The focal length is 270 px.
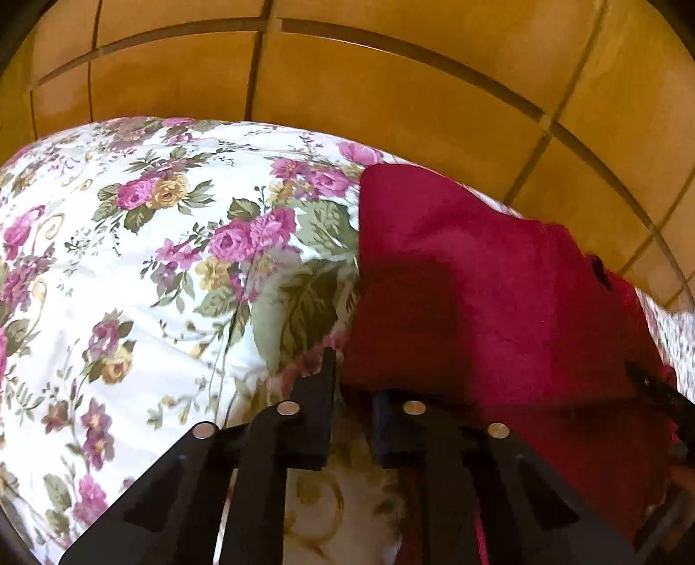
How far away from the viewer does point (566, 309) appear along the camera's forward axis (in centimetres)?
15.6

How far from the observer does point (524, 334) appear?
13.9 centimetres

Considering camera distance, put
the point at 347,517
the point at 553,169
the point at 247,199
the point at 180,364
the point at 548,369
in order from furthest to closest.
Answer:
1. the point at 553,169
2. the point at 247,199
3. the point at 548,369
4. the point at 180,364
5. the point at 347,517

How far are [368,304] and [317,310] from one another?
3.3cm

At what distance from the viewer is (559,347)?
0.454ft

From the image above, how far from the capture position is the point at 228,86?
28.1cm

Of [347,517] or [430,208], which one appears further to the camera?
[430,208]

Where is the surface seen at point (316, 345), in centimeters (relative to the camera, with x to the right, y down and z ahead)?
(-1.5, 3.0, 12.9)

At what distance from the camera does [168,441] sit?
8.0cm

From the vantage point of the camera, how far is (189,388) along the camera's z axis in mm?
98

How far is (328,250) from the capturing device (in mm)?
162

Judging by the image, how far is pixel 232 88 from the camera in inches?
11.17

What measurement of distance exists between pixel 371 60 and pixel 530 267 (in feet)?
0.942

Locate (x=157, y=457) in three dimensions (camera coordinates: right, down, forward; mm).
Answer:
(-77, 70, 74)

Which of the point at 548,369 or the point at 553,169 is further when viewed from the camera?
the point at 553,169

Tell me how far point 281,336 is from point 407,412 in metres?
0.073

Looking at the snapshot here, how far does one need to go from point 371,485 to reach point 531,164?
41.4 cm

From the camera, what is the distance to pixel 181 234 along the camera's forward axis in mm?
143

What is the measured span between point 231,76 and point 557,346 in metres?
0.457

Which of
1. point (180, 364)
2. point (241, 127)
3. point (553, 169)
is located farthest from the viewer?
point (553, 169)

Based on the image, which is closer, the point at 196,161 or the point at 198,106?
the point at 196,161

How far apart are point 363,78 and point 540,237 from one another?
0.881 ft

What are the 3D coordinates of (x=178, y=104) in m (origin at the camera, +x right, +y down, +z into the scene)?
(-0.259, -0.273, 0.293)
